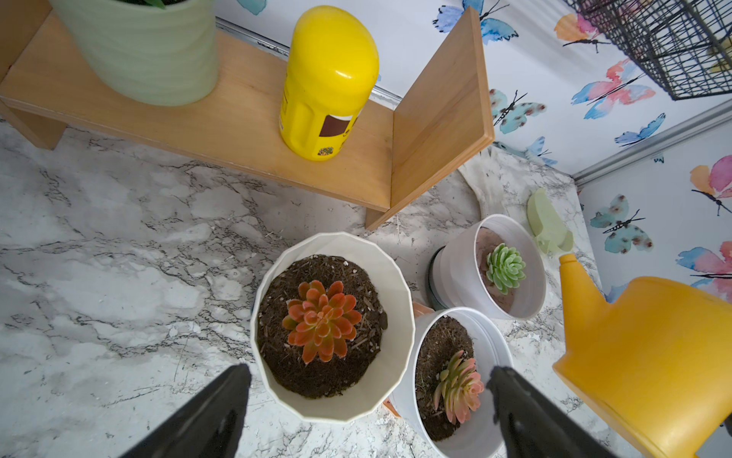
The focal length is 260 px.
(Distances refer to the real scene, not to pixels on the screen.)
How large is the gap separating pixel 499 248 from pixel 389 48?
358 mm

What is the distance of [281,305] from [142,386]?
0.148 meters

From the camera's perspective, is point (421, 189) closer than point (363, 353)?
No

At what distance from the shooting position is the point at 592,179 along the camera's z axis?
2.414ft

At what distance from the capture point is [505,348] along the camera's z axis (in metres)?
0.279

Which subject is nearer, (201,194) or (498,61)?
(201,194)

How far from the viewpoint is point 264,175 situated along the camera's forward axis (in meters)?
0.269

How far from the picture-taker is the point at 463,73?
0.786ft

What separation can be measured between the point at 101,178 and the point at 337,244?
25.5 cm

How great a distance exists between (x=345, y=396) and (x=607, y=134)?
0.803 m

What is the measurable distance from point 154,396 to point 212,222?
16.6 cm

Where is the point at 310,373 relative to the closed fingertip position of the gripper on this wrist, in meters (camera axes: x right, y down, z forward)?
(-0.052, 0.065, 0.131)

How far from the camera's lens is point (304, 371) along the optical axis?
0.739 feet

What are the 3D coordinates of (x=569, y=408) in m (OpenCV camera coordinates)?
(0.367, 0.300, 0.469)

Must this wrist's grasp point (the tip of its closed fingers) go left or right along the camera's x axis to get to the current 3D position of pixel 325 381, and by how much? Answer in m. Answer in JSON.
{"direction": "left", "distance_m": 0.040}

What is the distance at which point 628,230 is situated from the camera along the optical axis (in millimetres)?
661

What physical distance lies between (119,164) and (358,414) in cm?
33.6

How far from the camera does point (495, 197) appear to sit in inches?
20.70

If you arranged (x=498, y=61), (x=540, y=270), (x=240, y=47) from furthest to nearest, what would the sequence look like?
(x=498, y=61) → (x=540, y=270) → (x=240, y=47)

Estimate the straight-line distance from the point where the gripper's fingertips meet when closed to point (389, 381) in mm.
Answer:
140

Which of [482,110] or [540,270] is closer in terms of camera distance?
[482,110]

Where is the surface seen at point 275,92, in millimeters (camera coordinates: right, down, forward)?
(-108, -152, 296)

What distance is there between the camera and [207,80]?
24.1 cm

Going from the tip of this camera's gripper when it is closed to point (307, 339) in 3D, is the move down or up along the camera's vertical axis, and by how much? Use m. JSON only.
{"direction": "down", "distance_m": 0.032}

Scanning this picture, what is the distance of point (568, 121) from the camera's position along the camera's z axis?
587 millimetres

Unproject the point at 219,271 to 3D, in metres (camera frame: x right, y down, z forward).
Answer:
(-0.169, 0.040, 0.288)

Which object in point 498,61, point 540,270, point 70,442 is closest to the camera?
point 70,442
